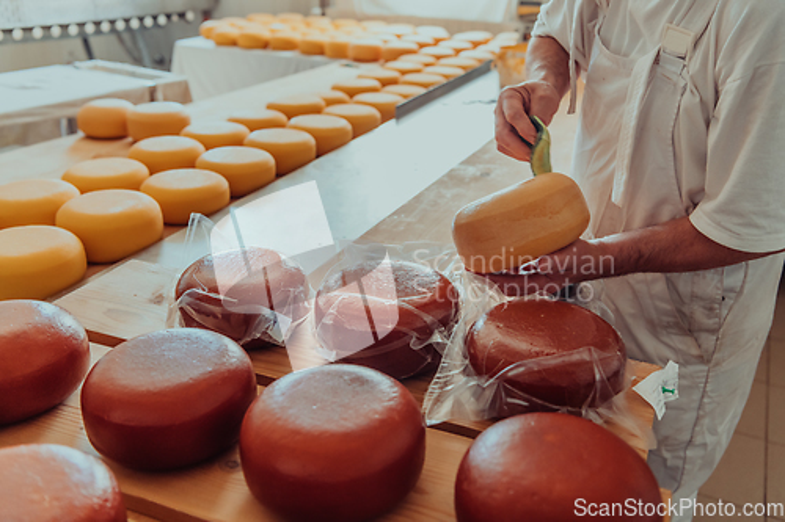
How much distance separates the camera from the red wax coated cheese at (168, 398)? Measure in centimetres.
86.5 cm.

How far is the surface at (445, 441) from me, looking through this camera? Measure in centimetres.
93.9 cm.

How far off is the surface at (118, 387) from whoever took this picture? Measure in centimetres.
87.5 cm.

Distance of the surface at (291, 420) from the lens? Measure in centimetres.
83.3 cm.

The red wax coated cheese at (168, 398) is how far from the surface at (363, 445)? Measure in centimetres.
21.4 cm.

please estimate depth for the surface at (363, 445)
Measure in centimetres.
81.6 cm.

